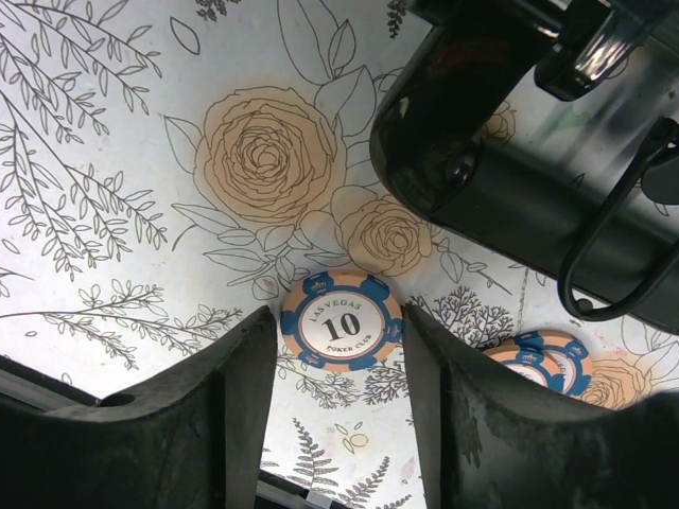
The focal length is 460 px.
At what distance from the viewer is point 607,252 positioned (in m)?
0.114

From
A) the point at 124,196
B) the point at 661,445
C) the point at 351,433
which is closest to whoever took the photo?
the point at 661,445

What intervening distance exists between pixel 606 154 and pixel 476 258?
1.77 inches

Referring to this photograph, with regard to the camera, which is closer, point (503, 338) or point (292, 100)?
point (292, 100)

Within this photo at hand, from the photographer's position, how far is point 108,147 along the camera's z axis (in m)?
0.123

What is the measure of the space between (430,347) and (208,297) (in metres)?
0.076

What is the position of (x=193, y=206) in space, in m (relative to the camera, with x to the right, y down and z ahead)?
(-0.042, -0.014, 0.132)

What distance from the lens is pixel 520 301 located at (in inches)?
5.85

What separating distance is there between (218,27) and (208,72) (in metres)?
0.011

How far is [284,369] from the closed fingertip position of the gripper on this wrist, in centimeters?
3.1

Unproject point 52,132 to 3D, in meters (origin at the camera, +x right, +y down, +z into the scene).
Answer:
(-0.076, -0.032, 0.121)

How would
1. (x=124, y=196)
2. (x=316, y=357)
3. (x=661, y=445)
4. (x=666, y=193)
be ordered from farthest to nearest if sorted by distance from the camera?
(x=316, y=357), (x=124, y=196), (x=666, y=193), (x=661, y=445)

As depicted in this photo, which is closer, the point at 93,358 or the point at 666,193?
the point at 666,193

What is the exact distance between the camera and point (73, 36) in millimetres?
110

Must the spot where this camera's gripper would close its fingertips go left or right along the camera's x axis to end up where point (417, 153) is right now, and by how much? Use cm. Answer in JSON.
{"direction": "right", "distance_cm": 1.7}

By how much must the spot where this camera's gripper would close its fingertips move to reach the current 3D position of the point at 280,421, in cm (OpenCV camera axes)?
(-2.2, 4.4, 2.6)

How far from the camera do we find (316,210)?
0.133 meters

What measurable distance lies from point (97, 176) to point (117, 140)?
0.042ft

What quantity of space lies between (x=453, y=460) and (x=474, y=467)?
14 millimetres

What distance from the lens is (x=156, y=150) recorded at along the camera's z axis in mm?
124

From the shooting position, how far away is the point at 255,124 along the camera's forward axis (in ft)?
0.396

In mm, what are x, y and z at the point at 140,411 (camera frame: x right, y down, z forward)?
(-29, 23, 66)

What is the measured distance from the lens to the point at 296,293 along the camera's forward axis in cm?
14.4

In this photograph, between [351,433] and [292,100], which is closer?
[292,100]

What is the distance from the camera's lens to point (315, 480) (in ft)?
0.632

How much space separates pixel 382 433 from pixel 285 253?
3.43 inches

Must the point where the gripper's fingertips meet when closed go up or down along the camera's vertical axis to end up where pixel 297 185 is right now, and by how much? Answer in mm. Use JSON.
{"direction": "up", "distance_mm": 39}
